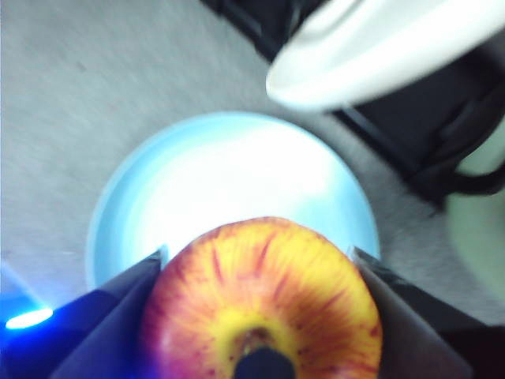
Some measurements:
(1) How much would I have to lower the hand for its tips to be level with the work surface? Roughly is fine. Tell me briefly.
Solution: The tool tip's height over the work surface is 0.14 m.
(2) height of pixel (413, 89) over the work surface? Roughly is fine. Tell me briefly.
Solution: Relative to the work surface, the height of pixel (413, 89) is 0.00 m.
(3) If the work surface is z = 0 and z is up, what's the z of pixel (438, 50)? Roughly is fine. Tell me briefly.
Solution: Relative to the work surface, the height of pixel (438, 50) is 0.15 m.
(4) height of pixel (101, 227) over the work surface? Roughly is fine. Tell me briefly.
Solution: Measured up from the work surface, pixel (101, 227) is at 0.02 m.
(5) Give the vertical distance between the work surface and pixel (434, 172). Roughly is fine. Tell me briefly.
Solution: Relative to the work surface, the height of pixel (434, 172) is 0.02 m.
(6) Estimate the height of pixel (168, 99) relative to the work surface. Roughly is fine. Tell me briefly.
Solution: Pixel (168, 99) is 0.00 m above the work surface.
